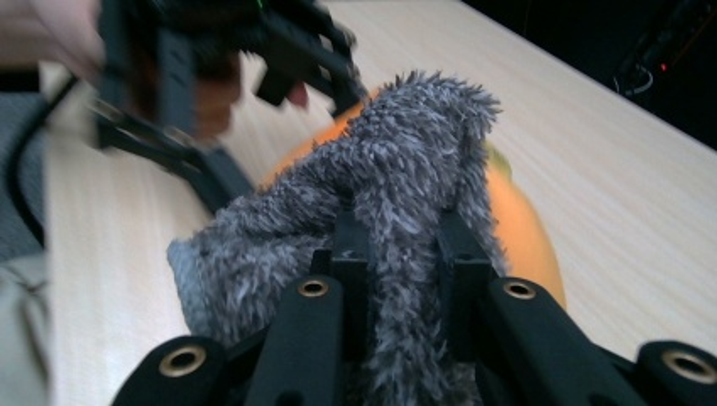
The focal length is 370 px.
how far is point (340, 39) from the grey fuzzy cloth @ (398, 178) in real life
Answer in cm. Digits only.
11.9
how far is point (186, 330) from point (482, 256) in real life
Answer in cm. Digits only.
17.0
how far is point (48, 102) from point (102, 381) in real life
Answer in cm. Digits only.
22.1
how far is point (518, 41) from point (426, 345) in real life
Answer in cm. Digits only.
59.6
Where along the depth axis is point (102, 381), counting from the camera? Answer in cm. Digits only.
16.8
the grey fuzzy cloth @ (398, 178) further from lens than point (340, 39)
no
